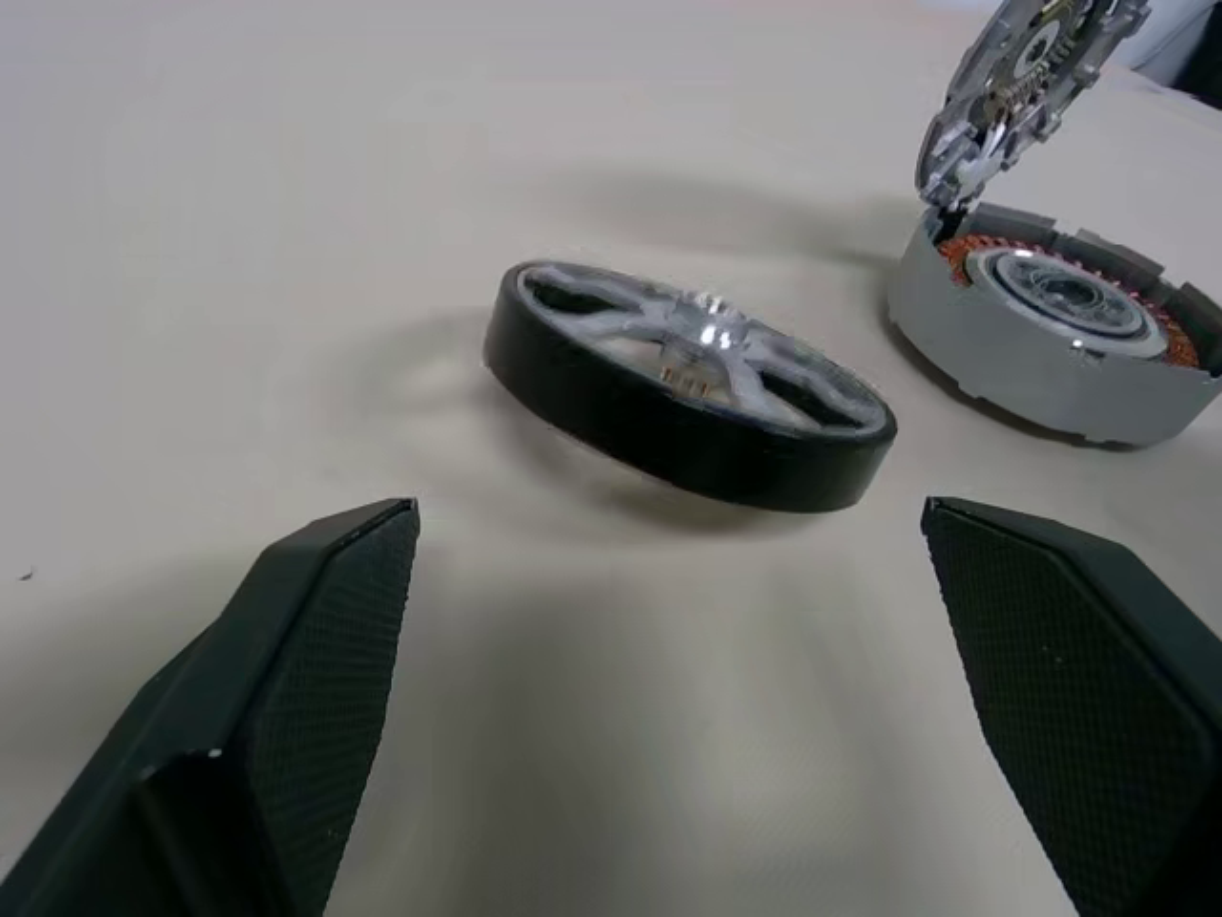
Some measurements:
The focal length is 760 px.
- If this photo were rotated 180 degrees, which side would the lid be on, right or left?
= left
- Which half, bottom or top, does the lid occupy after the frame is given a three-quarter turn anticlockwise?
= bottom
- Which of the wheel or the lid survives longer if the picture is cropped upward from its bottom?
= the lid
